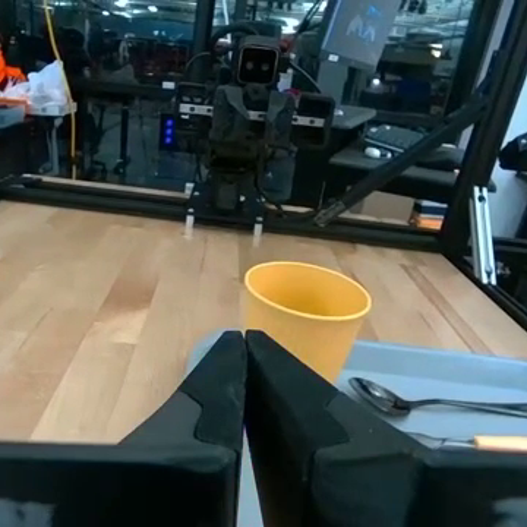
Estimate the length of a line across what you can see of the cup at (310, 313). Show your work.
True size ≈ 7.7 cm
Edge pixels: (245, 278), (354, 337)
Size in pixels = √((354 − 245)² + (337 − 278)²) = 124 px
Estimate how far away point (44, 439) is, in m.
0.306
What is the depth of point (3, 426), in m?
0.312
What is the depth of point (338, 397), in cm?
7.2
